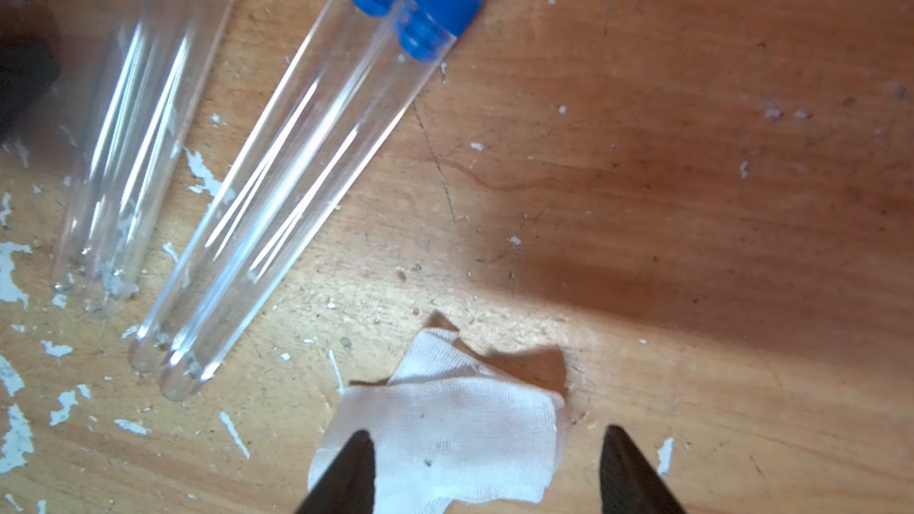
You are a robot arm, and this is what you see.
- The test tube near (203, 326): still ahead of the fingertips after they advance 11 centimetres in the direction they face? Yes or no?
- No.
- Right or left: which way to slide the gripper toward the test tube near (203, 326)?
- Left.
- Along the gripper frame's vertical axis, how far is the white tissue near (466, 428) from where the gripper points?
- Down by 0.037 metres.
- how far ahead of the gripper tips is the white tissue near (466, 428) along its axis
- Around 0.034 metres.
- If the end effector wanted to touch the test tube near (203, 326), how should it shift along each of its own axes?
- Left by 0.102 metres, then down by 0.021 metres, then forward by 0.060 metres.
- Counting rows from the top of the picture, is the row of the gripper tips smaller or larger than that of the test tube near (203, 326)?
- Larger.
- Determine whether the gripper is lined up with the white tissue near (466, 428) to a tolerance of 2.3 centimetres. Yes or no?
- No.
